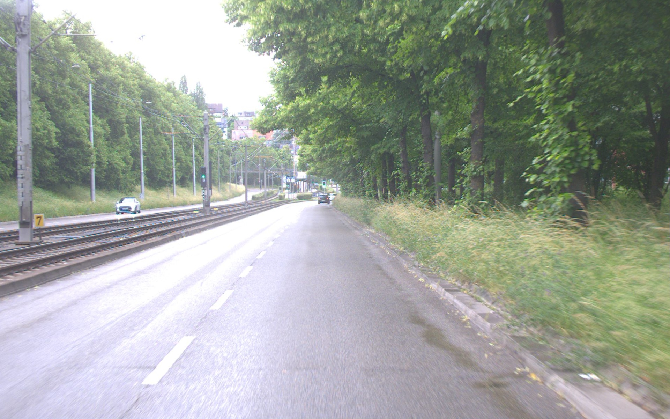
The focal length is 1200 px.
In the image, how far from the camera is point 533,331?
37.1 feet

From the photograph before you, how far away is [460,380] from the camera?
32.6ft

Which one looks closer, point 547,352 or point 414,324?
point 547,352

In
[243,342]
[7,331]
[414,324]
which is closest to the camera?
[243,342]

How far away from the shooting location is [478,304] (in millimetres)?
14983

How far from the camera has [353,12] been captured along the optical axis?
27.8 metres

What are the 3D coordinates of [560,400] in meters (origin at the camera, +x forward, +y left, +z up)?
(8.94, -1.71, -1.45)

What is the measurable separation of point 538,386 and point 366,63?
28275mm

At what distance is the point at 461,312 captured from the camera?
15.3 m

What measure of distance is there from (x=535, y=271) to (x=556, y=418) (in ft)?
13.2

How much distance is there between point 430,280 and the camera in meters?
20.4

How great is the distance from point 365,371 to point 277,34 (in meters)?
14.9

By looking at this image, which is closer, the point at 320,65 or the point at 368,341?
the point at 368,341

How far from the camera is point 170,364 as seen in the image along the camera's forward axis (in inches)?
413

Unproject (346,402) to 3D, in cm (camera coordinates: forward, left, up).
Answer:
(873, -10, -143)

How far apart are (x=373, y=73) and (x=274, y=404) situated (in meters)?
29.0

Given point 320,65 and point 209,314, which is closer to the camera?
point 209,314

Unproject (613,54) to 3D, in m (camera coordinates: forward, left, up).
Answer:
(24.29, -5.70, 3.04)

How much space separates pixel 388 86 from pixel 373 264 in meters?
16.0

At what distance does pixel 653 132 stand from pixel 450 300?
29097 mm

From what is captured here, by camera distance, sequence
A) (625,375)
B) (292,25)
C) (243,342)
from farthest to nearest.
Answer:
(292,25) > (243,342) > (625,375)

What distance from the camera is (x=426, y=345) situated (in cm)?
1232

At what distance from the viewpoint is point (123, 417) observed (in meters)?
8.08
